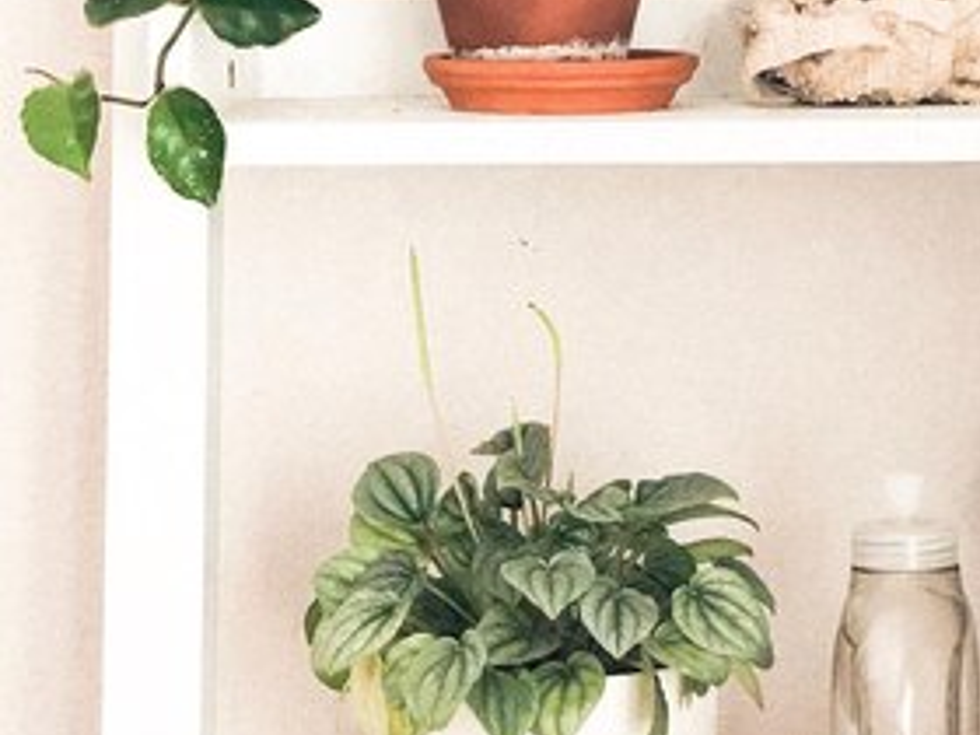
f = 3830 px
<question>Estimate depth: the terracotta saucer. (Unit: centimeters)</question>
<answer>148</answer>
<question>How much does the terracotta saucer measure along its longest side in centimeters?</question>
<answer>10</answer>
